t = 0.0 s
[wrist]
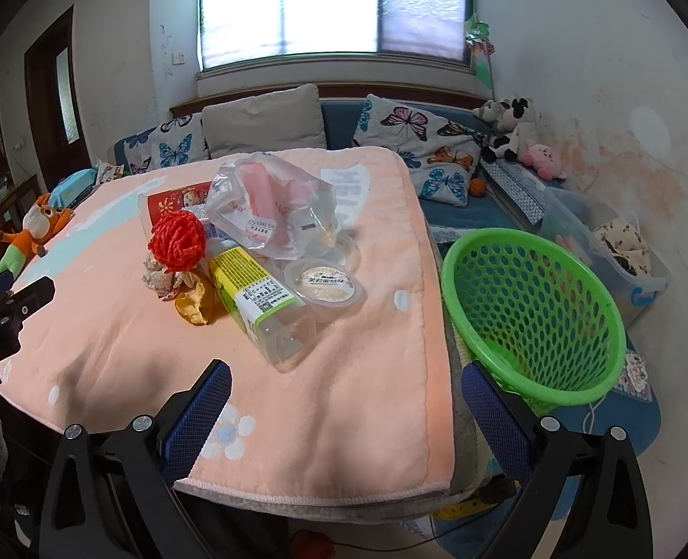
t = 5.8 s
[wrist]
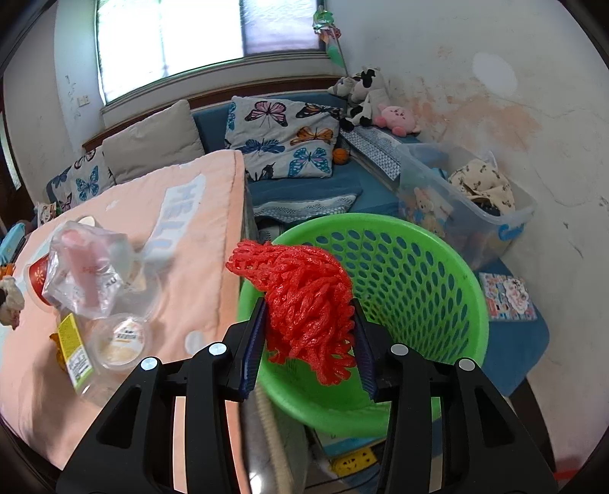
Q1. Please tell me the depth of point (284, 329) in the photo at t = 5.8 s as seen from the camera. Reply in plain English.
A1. Around 4.2 inches.

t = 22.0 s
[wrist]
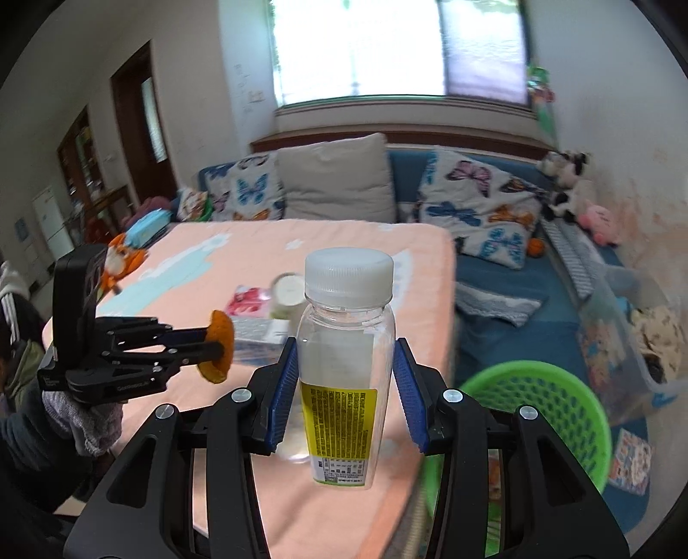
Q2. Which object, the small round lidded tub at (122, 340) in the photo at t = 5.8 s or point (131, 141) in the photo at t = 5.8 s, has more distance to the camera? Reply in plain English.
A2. Point (131, 141) in the photo at t = 5.8 s is deeper.

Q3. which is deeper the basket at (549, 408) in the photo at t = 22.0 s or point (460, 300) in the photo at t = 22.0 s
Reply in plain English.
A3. Point (460, 300) in the photo at t = 22.0 s is farther.

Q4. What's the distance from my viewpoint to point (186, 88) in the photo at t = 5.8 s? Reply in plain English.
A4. Point (186, 88) in the photo at t = 5.8 s sits about 54.2 inches away.

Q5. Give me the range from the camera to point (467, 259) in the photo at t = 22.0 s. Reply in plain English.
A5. Looks like 39.3 inches.

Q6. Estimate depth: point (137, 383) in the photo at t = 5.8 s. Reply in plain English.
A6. Its depth is about 2.0 inches.

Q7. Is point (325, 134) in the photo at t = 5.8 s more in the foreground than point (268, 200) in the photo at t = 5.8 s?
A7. No

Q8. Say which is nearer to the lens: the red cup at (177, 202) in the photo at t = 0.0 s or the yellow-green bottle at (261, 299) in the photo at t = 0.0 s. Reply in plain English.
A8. That's the yellow-green bottle.

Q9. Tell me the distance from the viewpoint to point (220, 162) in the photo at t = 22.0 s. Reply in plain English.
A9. Depth: 64.0 inches.

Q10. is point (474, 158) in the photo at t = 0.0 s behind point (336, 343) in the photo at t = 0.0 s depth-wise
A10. Yes

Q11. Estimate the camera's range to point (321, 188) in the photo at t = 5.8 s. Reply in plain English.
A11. Approximately 37.8 inches.

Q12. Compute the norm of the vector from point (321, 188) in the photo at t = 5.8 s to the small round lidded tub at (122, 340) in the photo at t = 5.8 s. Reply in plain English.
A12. I'd say 35.4 inches.

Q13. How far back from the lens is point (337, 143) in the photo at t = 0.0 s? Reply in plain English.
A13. Its depth is about 49.2 inches.

